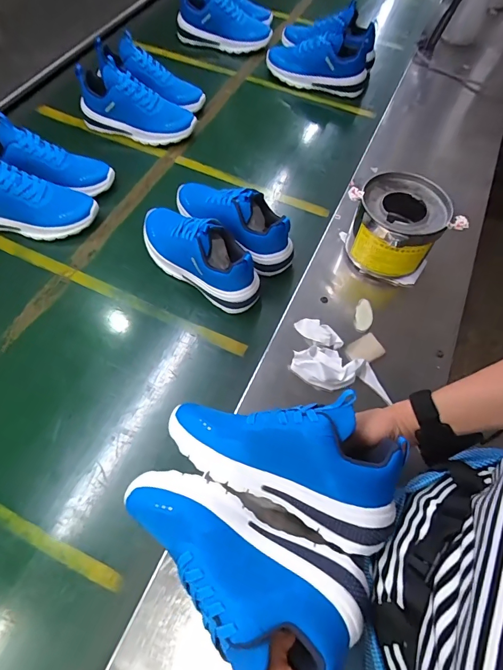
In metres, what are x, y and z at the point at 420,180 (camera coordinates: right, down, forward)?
(0.275, -0.252, 0.632)

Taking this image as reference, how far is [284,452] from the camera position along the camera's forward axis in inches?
15.33

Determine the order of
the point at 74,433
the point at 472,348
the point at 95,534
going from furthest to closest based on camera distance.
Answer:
the point at 472,348 → the point at 74,433 → the point at 95,534

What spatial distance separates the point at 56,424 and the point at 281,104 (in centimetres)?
89.0

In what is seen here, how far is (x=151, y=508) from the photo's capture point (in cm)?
37.4

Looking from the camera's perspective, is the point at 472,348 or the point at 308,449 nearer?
the point at 308,449

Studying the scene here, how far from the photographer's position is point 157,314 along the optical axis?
25.30 inches

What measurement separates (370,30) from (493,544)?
1.084 m

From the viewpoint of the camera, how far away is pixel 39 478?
51.7 cm

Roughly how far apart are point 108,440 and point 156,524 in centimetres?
20.3

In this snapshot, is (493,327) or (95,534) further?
(493,327)

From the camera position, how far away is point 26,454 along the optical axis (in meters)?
0.528

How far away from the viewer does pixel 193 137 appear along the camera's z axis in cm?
85.3

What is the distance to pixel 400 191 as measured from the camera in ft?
2.087

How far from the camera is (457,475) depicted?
38.0 centimetres

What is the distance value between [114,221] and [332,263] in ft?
1.362

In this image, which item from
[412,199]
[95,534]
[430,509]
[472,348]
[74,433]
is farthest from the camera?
[472,348]

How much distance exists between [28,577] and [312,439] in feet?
1.275

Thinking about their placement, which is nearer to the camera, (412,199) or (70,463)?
(70,463)

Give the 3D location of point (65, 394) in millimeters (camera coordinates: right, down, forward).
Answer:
(-272, 87, 569)

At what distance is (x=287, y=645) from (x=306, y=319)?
0.410 meters

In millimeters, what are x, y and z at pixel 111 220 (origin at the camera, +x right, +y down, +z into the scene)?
(-266, -218, 736)

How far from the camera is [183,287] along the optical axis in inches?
26.57
